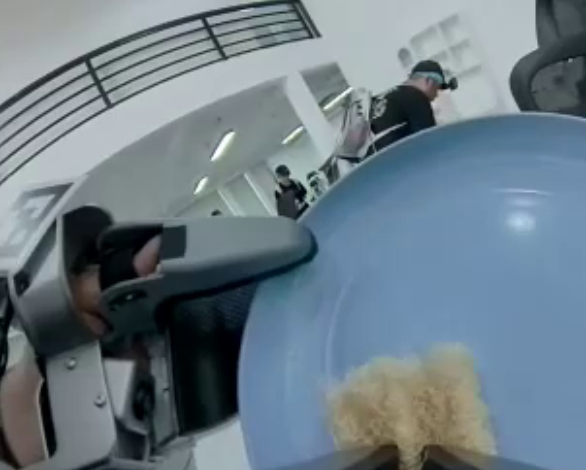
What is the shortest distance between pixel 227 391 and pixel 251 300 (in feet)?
0.16

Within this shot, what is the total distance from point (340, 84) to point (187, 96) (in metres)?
2.42

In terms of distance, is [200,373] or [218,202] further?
[218,202]

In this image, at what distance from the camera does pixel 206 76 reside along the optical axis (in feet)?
11.60

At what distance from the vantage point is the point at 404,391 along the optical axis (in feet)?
0.31

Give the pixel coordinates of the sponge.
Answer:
[412, 406]

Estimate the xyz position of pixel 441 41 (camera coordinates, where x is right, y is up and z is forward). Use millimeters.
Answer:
(1434, 2277, 2819)

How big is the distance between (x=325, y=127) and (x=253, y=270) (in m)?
4.30

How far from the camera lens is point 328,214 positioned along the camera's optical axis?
0.563 feet

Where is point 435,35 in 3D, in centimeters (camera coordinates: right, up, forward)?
(136.9, 234.7, 283.7)

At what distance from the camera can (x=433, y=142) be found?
15.3 centimetres

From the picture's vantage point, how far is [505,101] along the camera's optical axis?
2.55 m

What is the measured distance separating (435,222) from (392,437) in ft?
0.37

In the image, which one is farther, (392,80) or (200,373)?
(392,80)

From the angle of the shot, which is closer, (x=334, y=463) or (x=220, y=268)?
(x=334, y=463)

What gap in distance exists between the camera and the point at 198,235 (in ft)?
0.48

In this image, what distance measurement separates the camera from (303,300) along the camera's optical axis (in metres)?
0.16

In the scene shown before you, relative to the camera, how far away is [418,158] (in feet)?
0.52
